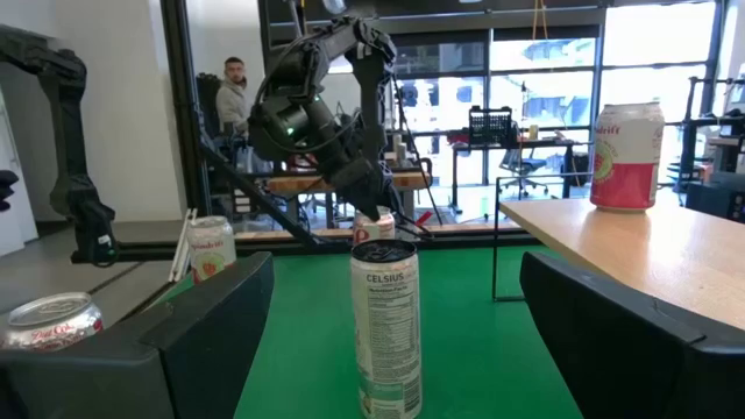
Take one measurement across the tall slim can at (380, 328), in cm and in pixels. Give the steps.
Real span: about 4.9 cm
Opposite edges: (355, 330), (419, 327)
Span in pixels = sqrt((419 - 355)^2 + (330 - 327)^2) = 64 px
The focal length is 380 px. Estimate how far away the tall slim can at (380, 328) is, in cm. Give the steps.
Distance from the camera = focal length * real span / span in pixels = 380 * 4.9 / 64 = 29.1 cm
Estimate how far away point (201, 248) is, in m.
0.50
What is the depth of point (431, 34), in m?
4.19
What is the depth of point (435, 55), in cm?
421.7
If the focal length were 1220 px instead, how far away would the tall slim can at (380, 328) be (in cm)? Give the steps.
Distance from the camera = focal length * real span / span in pixels = 1220 * 4.9 / 64 = 93.4 cm
